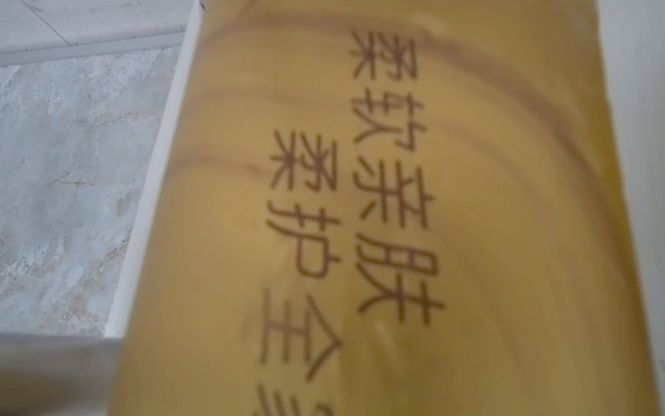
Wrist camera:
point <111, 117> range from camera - 28 cm
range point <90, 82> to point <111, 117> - 4 cm
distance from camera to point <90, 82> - 29 cm
